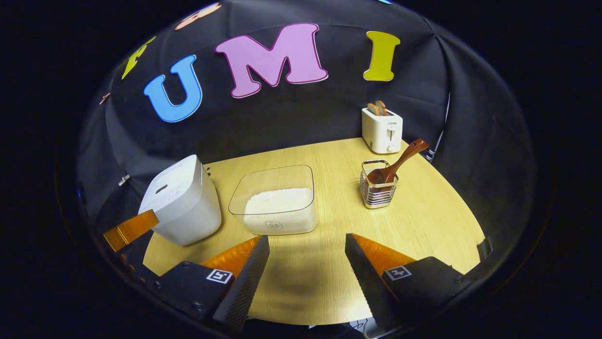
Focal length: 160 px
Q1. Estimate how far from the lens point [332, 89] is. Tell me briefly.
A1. In camera coordinates, point [332, 89] has a depth of 525 mm.

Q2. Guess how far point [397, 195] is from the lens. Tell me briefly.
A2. Point [397, 195] sits 375 mm from the camera.

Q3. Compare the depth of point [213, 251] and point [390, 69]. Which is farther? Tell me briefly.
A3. Between point [213, 251] and point [390, 69], the object deeper in the scene is point [390, 69].

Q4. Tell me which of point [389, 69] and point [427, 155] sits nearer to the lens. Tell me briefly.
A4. In the comparison between point [389, 69] and point [427, 155], the closer to the camera is point [389, 69].

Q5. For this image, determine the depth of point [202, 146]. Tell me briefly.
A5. Point [202, 146] appears at a camera distance of 656 mm.

